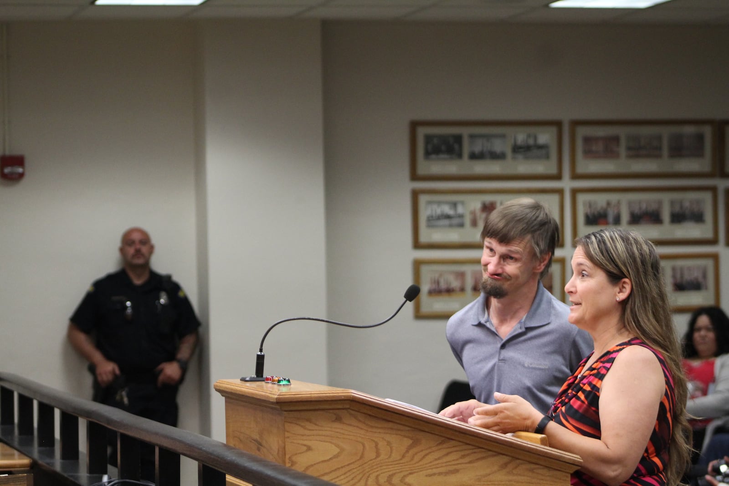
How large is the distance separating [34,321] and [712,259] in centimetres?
458

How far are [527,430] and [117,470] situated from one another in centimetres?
193

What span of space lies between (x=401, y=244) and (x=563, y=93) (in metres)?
1.51

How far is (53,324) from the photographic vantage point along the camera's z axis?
9856 millimetres

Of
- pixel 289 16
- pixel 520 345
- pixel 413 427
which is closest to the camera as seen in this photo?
pixel 413 427

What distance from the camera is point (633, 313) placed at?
3.45 metres

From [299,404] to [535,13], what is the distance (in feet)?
22.3

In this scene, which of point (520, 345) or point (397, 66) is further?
point (397, 66)

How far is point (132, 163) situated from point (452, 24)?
2302 mm

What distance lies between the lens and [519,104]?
1069 centimetres

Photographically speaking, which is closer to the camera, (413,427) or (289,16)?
(413,427)

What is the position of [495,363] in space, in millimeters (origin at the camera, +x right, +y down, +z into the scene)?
(379, 349, 4649)

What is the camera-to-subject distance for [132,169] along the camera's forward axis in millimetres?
10093

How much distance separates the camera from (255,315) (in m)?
9.70

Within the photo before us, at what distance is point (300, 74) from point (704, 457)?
11.4 ft

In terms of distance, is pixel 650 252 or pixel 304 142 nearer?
pixel 650 252

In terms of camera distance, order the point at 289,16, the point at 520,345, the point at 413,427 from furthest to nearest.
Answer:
the point at 289,16, the point at 520,345, the point at 413,427

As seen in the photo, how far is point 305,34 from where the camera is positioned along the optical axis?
32.2 ft

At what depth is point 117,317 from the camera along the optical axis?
9606 millimetres

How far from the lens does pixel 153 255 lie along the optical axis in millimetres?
10129

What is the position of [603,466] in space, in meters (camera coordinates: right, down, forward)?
(0.48, 0.45, 3.20)

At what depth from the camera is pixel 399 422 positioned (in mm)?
3315

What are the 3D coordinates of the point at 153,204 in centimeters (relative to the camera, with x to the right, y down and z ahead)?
(-133, -24, 1013)
